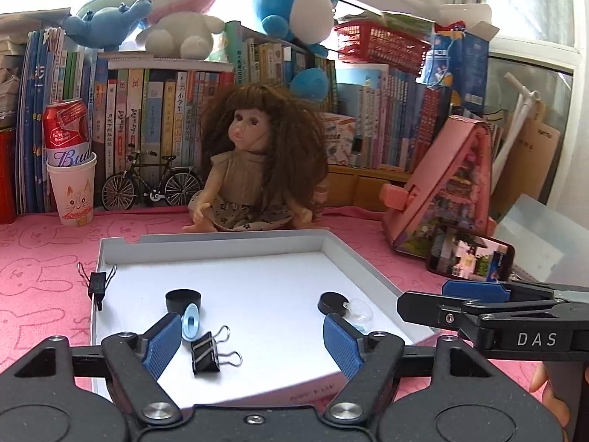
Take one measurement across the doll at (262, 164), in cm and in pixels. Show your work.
Physical size ≈ 19.6 cm
Endpoints: (201, 154), (326, 176)
Size in pixels = sqrt((326 - 201)^2 + (176 - 154)^2) = 127 px
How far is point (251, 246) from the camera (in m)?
0.400
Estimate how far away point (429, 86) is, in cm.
60.7
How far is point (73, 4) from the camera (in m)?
0.413
